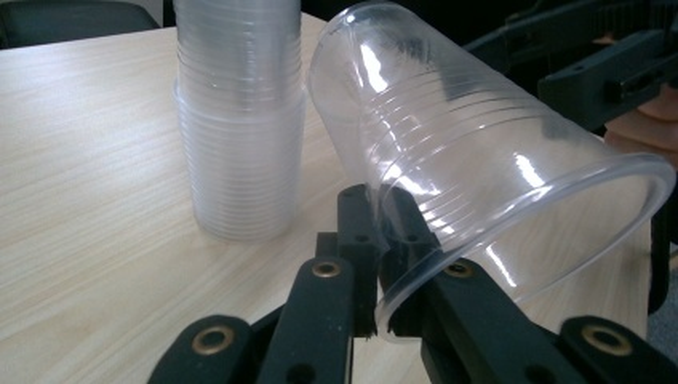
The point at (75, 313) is 0.0 inches above the table.
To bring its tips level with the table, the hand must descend 4.2 inches.
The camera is 7.3 inches above the table.
